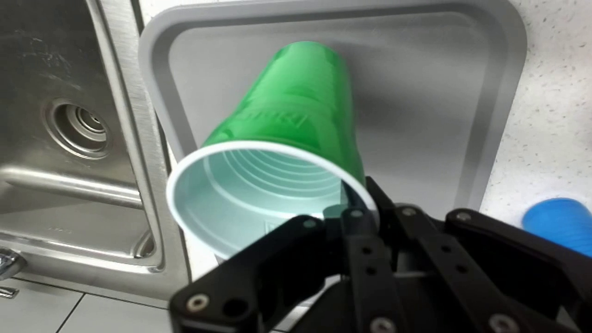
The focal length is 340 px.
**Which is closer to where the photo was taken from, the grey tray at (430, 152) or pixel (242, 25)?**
pixel (242, 25)

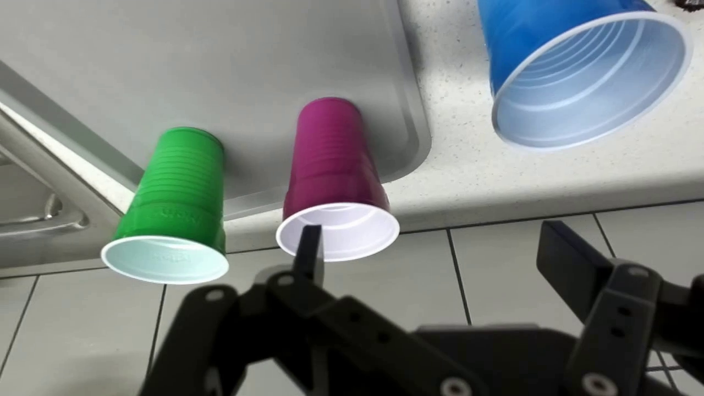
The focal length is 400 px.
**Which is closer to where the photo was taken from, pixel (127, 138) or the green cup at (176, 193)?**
green cup at (176, 193)

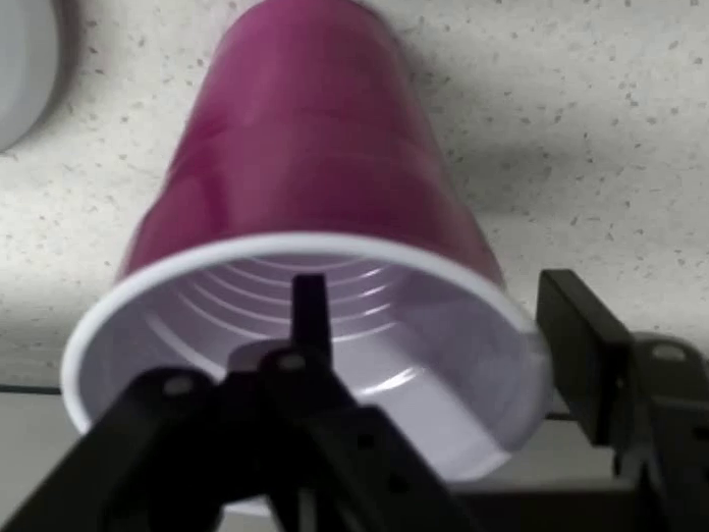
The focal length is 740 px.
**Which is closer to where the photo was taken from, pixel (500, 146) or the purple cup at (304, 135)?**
purple cup at (304, 135)

